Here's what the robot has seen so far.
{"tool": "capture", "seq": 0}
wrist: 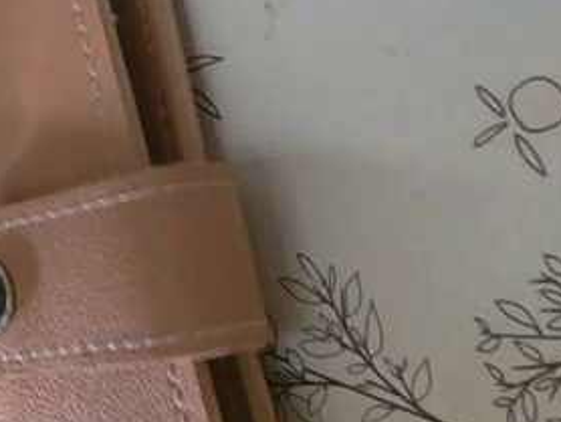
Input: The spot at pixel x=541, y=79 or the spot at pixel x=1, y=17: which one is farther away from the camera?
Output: spot at pixel x=1, y=17
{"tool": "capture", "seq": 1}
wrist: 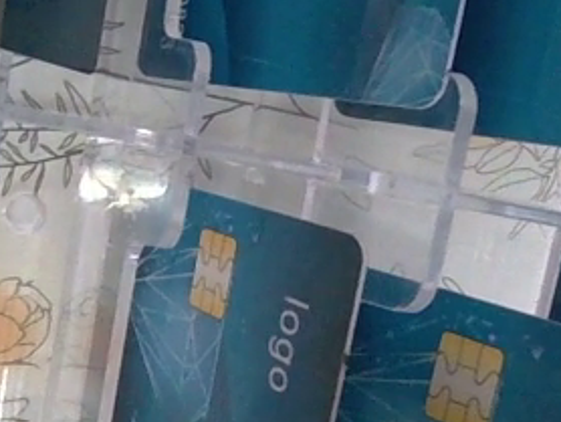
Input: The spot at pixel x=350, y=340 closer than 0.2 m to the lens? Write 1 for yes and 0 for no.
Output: 1
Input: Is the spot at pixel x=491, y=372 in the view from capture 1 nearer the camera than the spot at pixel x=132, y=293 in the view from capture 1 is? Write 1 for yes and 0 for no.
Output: 1
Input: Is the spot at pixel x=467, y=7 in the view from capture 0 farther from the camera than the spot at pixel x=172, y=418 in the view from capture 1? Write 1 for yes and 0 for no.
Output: 0
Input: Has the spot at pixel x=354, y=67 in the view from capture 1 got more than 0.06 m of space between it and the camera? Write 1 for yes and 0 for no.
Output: 1
